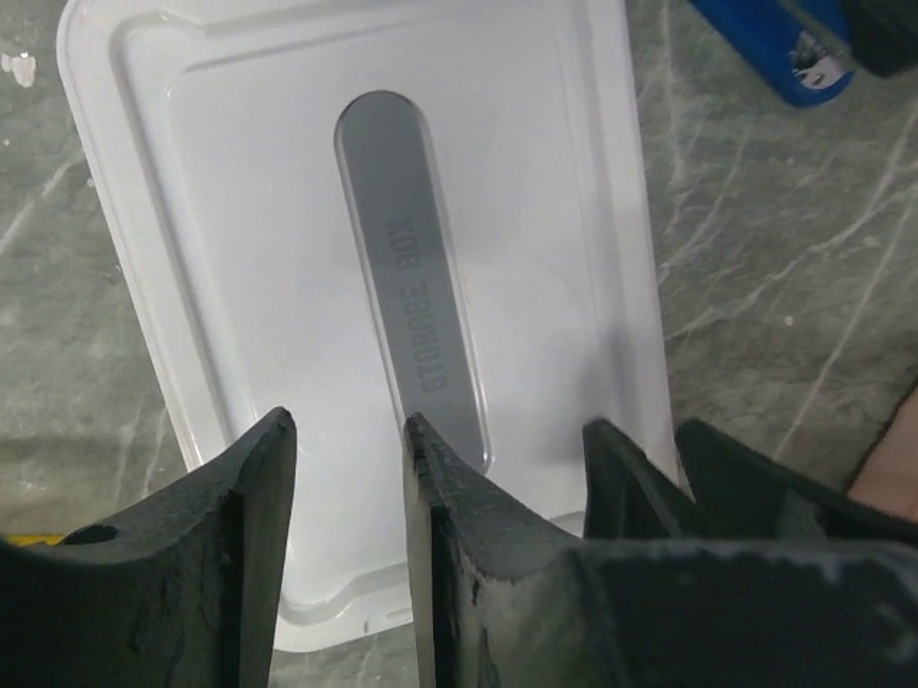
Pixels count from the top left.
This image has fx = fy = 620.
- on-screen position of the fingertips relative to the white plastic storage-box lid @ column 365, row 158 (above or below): Below
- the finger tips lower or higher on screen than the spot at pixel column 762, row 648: Higher
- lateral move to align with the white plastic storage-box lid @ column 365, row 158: Right: 0.1 cm
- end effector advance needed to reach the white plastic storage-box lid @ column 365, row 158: 13.8 cm
